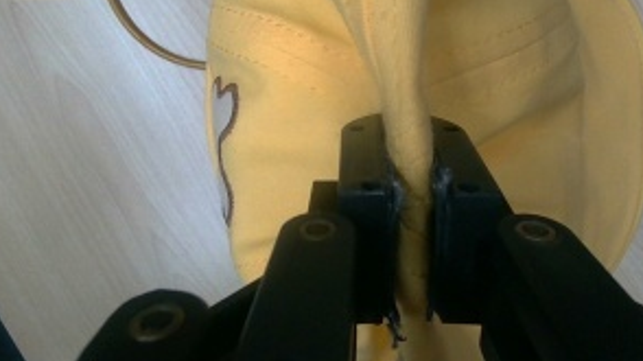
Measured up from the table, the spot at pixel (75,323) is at zero centimetres.
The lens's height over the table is thirty-two centimetres.
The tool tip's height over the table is twenty-one centimetres.
